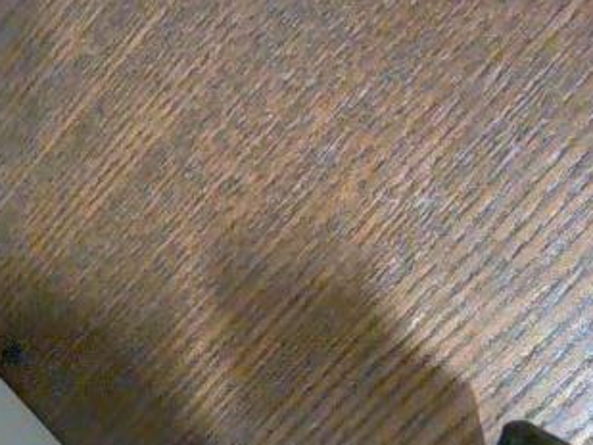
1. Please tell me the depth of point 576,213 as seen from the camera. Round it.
11 centimetres
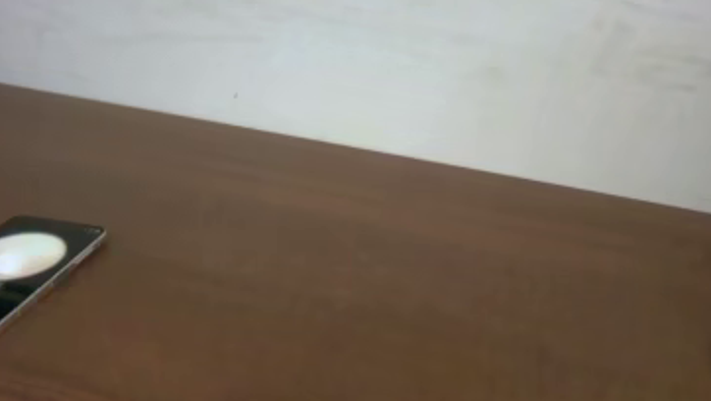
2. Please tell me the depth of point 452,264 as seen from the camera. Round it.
46 centimetres
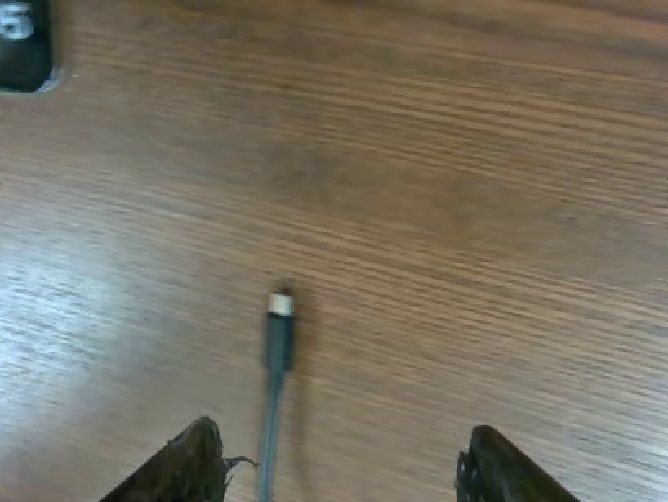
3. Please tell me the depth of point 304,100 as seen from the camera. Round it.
16 centimetres
